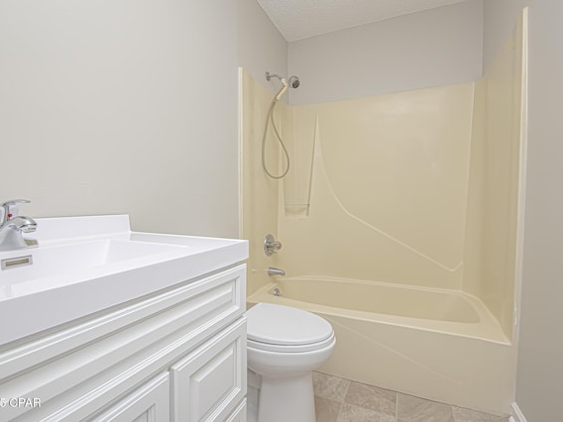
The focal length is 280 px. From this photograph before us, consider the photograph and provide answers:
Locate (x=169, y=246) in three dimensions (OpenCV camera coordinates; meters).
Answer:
(-0.31, 0.10, 0.78)

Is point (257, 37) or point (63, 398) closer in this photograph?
point (63, 398)

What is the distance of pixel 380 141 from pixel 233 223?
1.30m

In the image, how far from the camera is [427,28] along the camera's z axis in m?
2.00

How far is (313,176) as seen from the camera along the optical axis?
92.5 inches

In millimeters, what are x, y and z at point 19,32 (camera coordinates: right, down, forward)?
(-697, -476, 754)

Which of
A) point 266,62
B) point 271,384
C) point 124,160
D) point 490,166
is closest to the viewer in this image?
point 124,160

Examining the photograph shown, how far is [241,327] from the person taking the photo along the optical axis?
828mm

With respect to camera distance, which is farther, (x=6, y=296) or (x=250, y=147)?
(x=250, y=147)

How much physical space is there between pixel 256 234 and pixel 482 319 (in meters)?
1.42

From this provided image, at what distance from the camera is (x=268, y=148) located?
83.4 inches

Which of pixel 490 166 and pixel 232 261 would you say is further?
pixel 490 166

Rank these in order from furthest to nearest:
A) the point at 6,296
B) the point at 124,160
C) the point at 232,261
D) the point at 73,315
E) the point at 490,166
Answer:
the point at 490,166
the point at 124,160
the point at 232,261
the point at 73,315
the point at 6,296

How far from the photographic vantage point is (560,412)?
0.91 meters

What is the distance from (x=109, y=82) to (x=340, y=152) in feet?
5.52

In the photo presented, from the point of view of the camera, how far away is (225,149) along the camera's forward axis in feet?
5.25

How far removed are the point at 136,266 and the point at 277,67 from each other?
214 centimetres

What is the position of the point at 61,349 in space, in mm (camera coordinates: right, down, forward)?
(-312, 197, 402)

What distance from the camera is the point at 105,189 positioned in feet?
3.18

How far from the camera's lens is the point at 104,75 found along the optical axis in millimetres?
959

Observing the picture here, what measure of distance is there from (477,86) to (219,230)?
1936mm

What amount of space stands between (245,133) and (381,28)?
1395 mm

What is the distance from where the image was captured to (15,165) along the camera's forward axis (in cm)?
75
